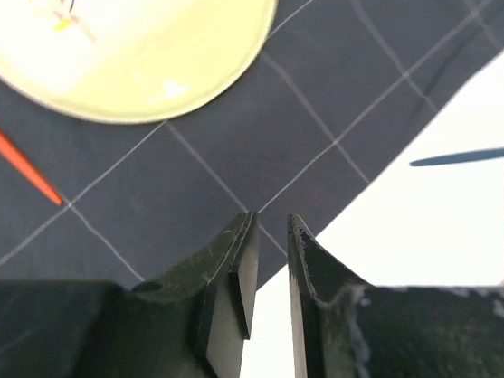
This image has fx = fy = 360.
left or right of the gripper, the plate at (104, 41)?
Relative to my fingers, the plate at (104, 41) is on my left.
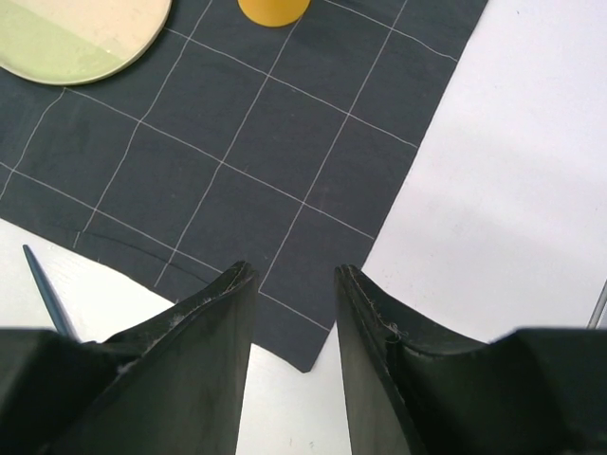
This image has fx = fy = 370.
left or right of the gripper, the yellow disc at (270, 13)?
Relative to my fingers, the yellow disc at (270, 13) is on my left.
